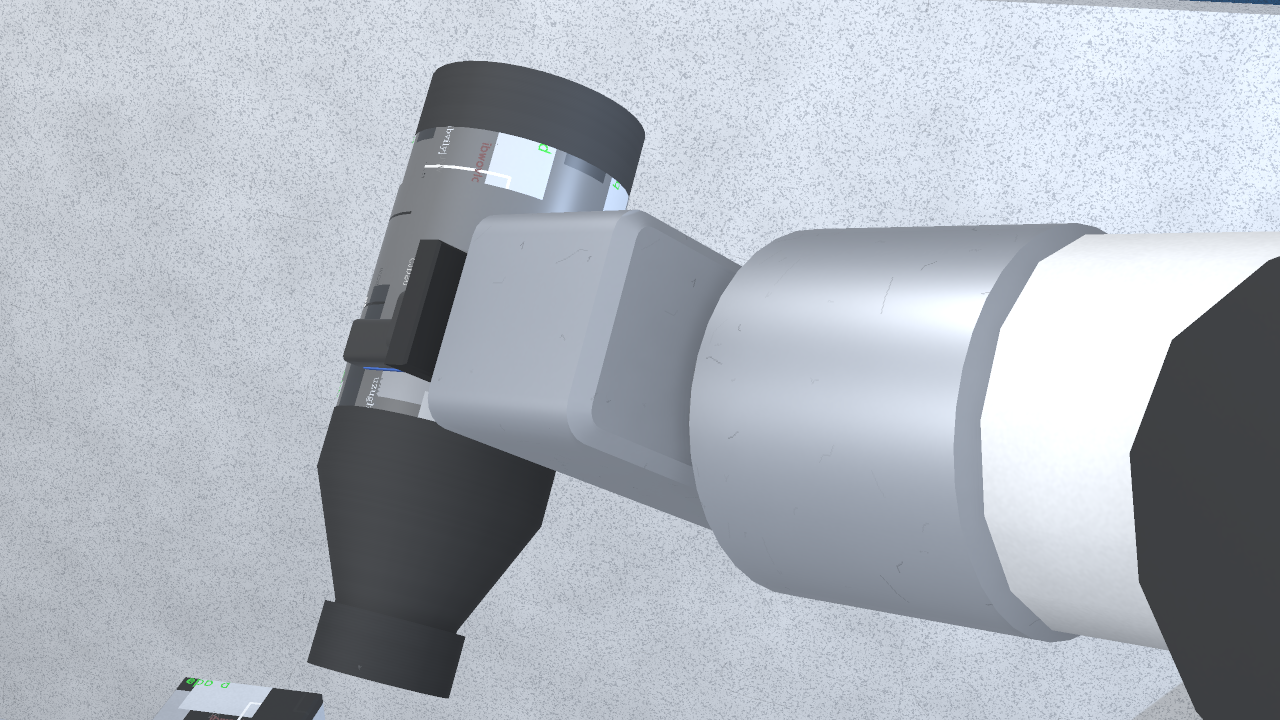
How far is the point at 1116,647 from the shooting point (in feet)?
2.893

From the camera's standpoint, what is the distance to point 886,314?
0.788ft

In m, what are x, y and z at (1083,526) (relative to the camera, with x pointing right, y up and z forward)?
(0.058, -0.022, 0.216)

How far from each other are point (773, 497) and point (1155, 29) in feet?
1.849

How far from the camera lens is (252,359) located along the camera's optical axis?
98.2cm

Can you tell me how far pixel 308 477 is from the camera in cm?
100.6

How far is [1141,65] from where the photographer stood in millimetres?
753

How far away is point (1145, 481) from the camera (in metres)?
0.202

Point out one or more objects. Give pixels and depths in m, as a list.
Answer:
- bottle (383, 442): 0.326 m

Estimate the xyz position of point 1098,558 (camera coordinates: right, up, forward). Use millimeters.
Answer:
(60, -26, 217)

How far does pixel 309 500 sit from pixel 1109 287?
2.758 feet

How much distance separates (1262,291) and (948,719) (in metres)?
0.789

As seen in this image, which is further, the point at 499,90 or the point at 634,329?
the point at 499,90

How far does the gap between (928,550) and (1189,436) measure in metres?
0.050

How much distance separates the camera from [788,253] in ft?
0.871

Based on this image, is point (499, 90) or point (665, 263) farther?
point (499, 90)

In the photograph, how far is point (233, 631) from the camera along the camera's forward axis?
1.080 meters

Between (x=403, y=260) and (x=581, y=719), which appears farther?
(x=581, y=719)
